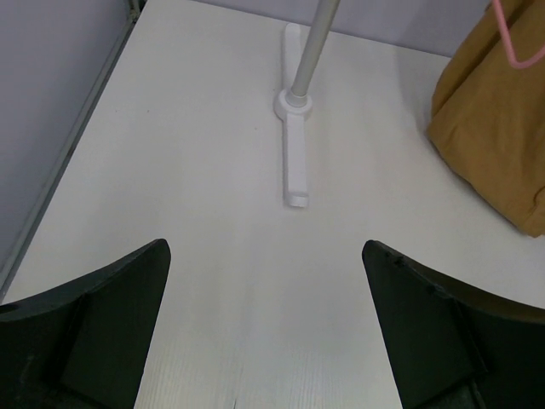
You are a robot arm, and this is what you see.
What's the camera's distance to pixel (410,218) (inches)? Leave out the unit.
19.6
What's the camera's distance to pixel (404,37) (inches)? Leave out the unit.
25.8
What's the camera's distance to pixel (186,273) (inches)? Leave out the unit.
16.6
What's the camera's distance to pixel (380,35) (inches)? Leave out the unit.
25.9
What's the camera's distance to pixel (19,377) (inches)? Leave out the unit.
2.5
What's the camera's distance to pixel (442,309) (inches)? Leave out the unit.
3.4
